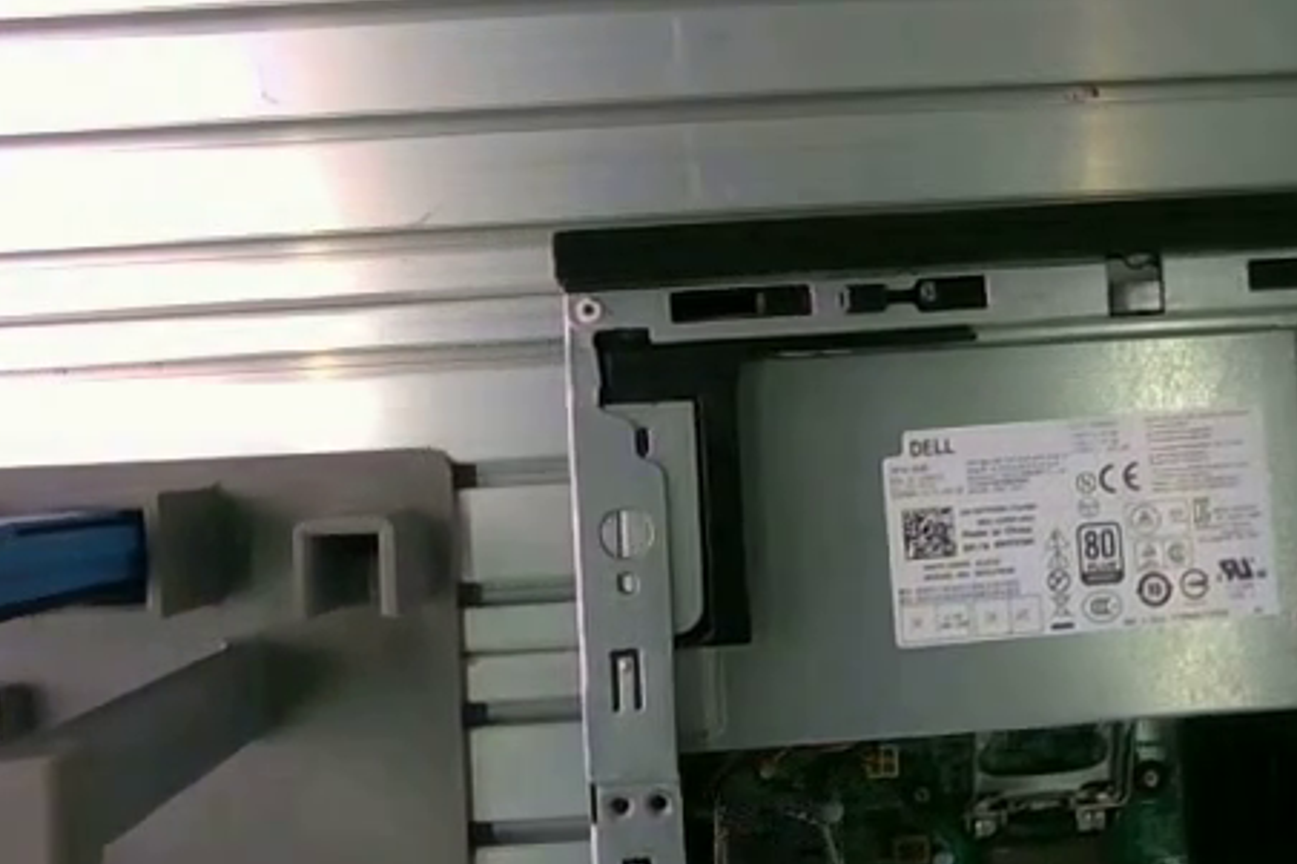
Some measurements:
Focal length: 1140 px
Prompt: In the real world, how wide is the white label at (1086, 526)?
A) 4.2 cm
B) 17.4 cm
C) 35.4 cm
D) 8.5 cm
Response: A)

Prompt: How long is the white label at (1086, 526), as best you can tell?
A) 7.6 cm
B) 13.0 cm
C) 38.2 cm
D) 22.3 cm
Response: A)

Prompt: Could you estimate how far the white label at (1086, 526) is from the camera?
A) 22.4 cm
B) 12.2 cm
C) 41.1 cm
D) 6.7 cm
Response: A)

